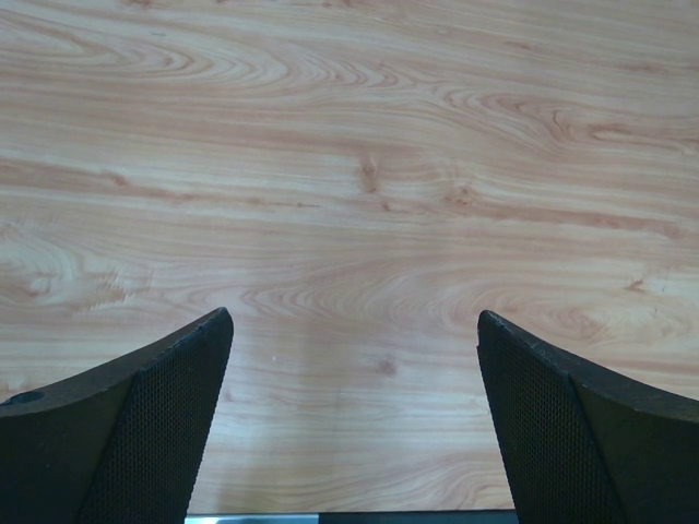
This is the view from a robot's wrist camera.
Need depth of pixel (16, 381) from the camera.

0.314 meters

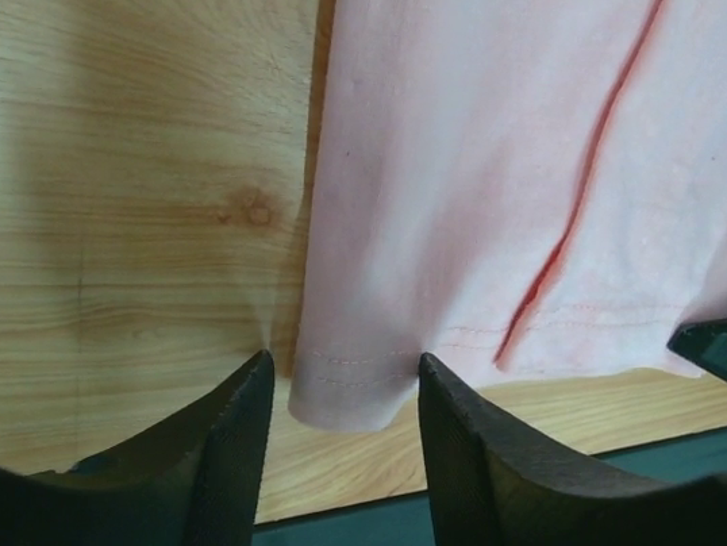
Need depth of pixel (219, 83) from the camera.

0.115 meters

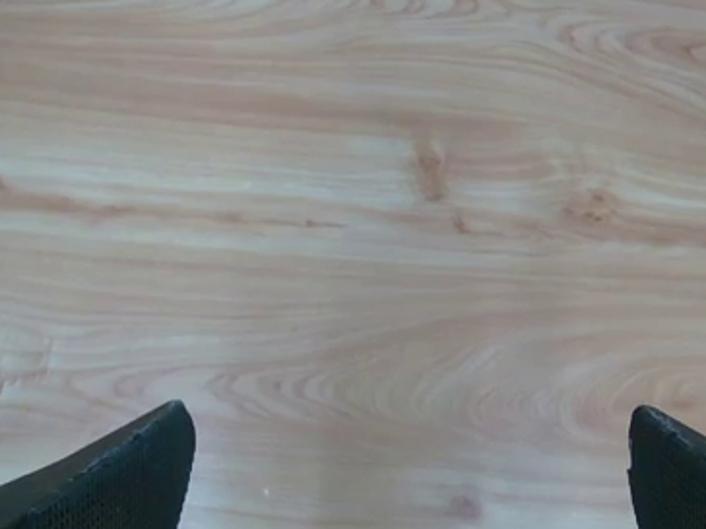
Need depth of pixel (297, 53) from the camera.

0.401 meters

